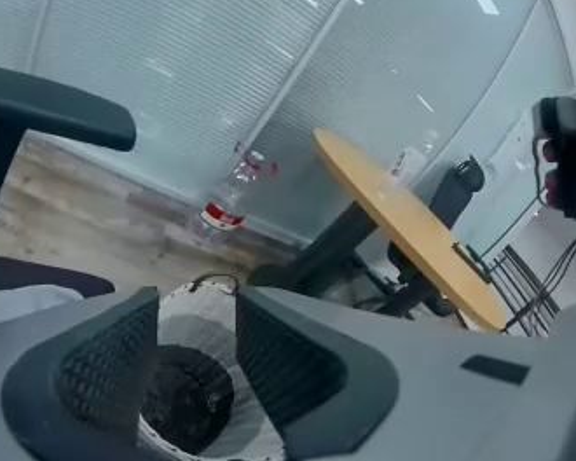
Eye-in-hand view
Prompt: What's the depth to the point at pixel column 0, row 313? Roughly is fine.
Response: 21 cm

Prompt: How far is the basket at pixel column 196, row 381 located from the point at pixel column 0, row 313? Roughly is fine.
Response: 72 cm

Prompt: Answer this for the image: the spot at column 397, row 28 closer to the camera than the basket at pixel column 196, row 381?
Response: Nope

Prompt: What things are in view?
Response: A round wooden table, plastic bottles, a white basket, office chair parts, cables, glass panels and a wood-look floor are in view, along with the gripper.

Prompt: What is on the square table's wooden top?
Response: The wooden tabletop is round rather than square, and a clear bottle is on it.

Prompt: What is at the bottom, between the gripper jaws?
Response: A white basket

